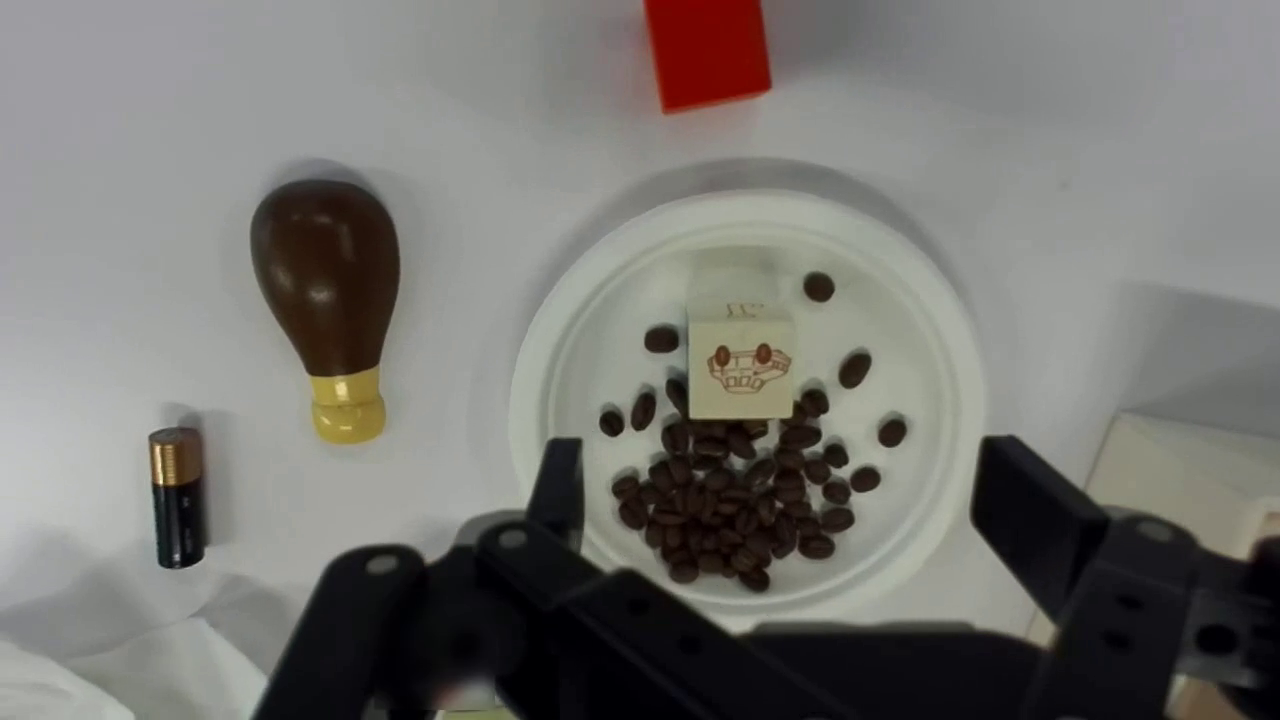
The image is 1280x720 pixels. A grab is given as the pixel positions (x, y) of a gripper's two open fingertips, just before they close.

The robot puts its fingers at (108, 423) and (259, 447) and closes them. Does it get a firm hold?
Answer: Yes

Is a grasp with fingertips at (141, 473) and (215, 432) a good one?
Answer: Yes

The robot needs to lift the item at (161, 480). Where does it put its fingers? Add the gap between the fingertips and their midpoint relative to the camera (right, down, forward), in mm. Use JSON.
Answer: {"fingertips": [[139, 488], [236, 494]], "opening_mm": 34, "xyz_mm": [-160, 44, 257]}

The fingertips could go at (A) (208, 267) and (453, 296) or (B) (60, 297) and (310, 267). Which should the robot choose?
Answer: A

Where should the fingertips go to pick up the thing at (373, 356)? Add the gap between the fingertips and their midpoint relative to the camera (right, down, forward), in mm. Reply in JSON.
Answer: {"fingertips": [[214, 309], [470, 280]], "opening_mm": 84, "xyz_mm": [-96, -22, 233]}

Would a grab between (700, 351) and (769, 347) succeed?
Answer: No

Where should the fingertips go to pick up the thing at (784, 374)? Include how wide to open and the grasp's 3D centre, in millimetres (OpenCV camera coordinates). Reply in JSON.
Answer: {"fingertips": [[653, 349], [818, 348]], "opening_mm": 51, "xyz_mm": [28, -5, 226]}

